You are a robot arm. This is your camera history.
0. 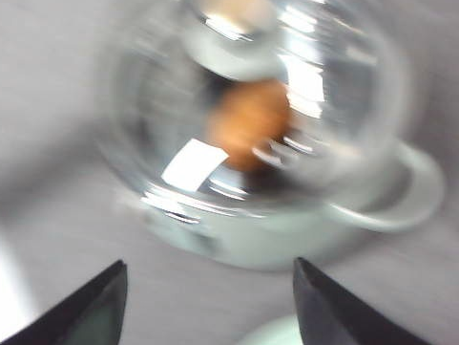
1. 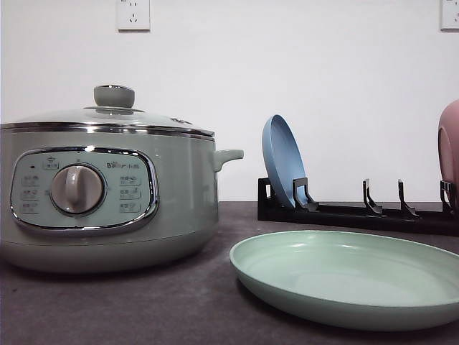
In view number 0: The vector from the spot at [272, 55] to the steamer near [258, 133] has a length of 0.07m.
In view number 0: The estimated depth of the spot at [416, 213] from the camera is 0.28m.
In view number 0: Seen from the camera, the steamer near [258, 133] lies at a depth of 0.35m.
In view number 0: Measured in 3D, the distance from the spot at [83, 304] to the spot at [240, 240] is 0.23m.
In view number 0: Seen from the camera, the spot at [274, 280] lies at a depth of 0.40m.
